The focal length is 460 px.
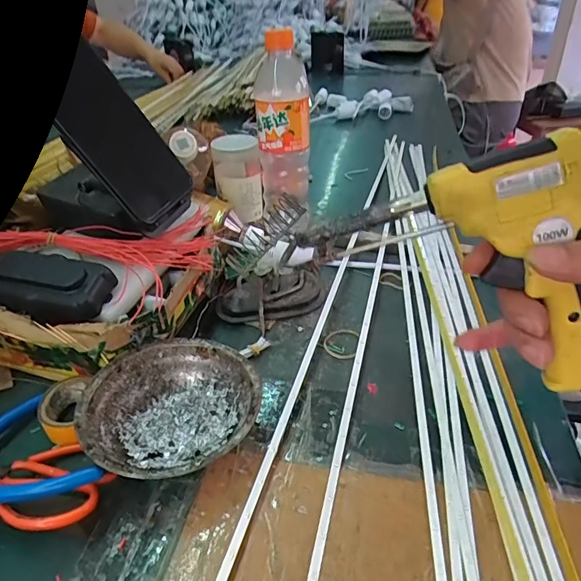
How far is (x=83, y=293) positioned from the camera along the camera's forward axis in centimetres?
37.5

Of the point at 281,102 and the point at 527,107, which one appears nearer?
the point at 281,102

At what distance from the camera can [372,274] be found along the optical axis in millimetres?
510

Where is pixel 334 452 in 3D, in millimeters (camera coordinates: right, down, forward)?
(32, 118, 337)

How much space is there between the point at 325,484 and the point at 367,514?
1.30 inches

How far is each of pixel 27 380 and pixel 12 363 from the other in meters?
0.023

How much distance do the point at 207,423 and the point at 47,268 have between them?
0.190 meters

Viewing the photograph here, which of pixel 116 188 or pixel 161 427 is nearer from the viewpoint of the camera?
pixel 161 427

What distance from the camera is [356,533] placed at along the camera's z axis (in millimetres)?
287

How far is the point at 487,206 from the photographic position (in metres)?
0.254

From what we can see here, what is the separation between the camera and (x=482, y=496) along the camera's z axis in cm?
30.4

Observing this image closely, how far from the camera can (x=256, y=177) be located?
1.916 feet

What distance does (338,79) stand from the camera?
156.0cm

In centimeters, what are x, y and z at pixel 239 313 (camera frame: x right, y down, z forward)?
(-5.1, 2.3, 46.1)

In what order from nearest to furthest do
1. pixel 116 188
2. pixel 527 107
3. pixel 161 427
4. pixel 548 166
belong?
1. pixel 548 166
2. pixel 161 427
3. pixel 116 188
4. pixel 527 107

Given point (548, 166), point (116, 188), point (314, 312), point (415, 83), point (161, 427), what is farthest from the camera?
point (415, 83)

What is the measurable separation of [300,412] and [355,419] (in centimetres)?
4.3

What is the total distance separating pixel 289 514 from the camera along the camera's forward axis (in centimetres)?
29.8

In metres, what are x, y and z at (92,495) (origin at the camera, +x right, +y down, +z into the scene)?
(-0.128, 0.132, 0.299)

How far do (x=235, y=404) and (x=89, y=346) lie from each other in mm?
125

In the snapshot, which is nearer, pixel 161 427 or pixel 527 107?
pixel 161 427

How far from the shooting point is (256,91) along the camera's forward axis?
0.542 meters
